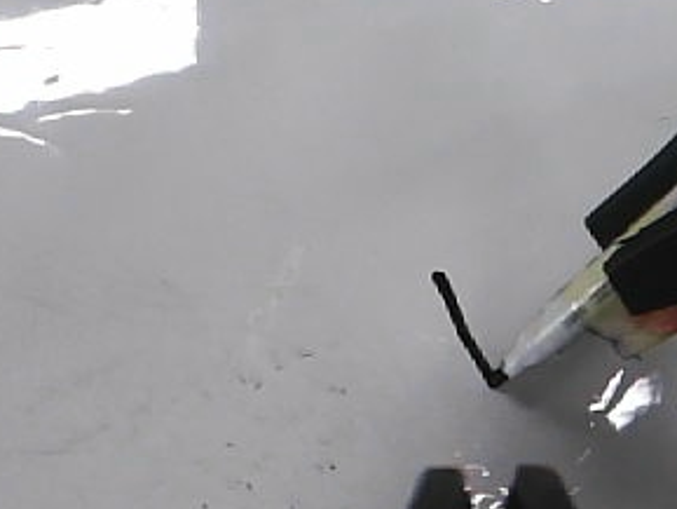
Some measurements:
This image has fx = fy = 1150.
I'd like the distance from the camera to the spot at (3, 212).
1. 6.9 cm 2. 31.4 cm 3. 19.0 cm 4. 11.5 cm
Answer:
2. 31.4 cm
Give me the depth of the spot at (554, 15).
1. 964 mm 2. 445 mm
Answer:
2. 445 mm
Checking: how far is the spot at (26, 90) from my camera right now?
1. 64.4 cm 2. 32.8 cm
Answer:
2. 32.8 cm
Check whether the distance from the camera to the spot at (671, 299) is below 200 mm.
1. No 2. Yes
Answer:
1. No
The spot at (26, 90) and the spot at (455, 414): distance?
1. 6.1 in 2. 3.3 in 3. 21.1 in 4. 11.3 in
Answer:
1. 6.1 in
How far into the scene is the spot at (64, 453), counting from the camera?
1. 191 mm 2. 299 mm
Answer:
2. 299 mm
